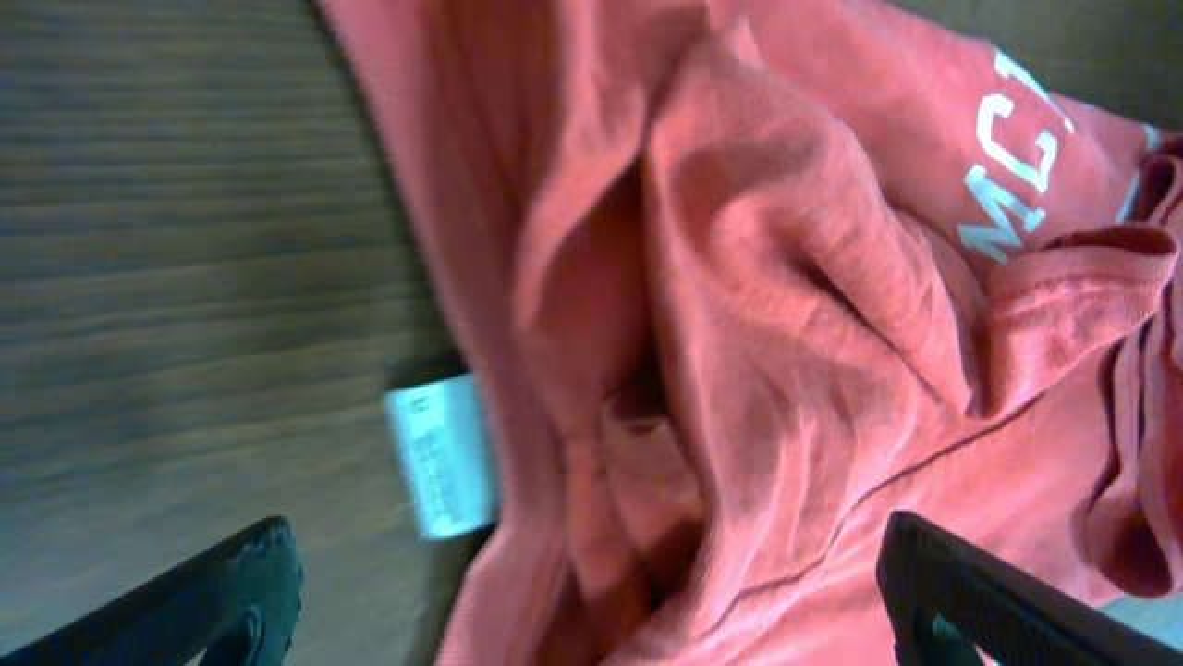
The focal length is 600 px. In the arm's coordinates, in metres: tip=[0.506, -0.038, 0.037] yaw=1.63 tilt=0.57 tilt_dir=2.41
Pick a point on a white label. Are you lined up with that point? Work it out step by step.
White label: at (440, 454)
Where the gripper would land: (511, 472)
Error right in the picture ~ -0.016 m
Error up in the picture ~ 0.005 m
Picture right, in the arm's axes = (cos(yaw), sin(yaw)) = (cos(1.63), sin(1.63)) = (-0.059, 0.998)
Picture up, in the arm's axes = (-sin(yaw), cos(yaw)) = (-0.998, -0.059)
Move = error right * picture right + error up * picture up = -0.016 * (-0.059, 0.998) + 0.005 * (-0.998, -0.059) = (-0.004, -0.016) m
Target = tip + move = (0.506, -0.038) + (-0.004, -0.016) = (0.502, -0.054) m
Distance to move = sqrt((-0.004)**2 + (-0.016)**2) = 0.016 m
Lined up (within 0.02 m)? 0.016 < 0.02, so yes
